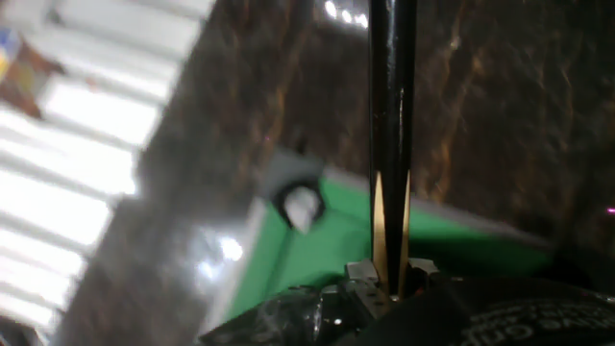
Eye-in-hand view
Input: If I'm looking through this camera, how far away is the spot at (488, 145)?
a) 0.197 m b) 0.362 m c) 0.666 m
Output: b) 0.362 m
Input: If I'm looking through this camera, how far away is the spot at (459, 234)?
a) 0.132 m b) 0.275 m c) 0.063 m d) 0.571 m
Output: b) 0.275 m
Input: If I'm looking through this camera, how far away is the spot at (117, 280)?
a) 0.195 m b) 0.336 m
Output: b) 0.336 m
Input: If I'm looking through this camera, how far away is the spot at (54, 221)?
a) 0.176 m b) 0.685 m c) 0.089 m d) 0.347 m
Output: d) 0.347 m
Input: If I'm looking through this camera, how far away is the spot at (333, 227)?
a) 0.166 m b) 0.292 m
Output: b) 0.292 m
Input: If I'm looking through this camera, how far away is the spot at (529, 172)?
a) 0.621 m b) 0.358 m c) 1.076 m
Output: b) 0.358 m
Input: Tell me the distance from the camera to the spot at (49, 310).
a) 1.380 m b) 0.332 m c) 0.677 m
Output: b) 0.332 m
